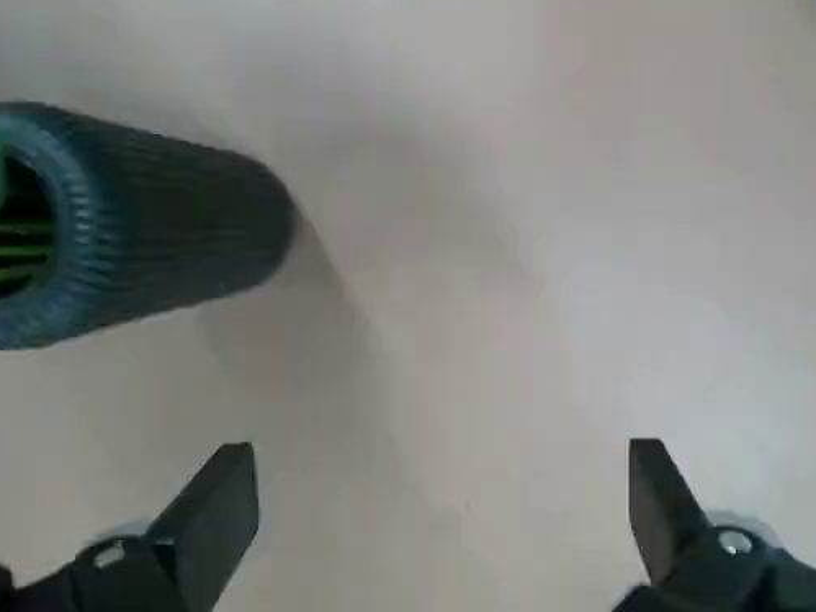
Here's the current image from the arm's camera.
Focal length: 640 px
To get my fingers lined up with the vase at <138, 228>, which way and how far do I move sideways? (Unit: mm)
My estimate is 136 millimetres to the left.
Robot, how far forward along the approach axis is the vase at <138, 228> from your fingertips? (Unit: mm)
The vase at <138, 228>: 112 millimetres.
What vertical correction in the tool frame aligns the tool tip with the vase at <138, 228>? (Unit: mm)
Moving 39 millimetres up aligns it.
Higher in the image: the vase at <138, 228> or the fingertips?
The vase at <138, 228> is higher in the image.
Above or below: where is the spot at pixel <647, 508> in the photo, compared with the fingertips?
The spot at pixel <647, 508> appears below the fingertips in the photo.
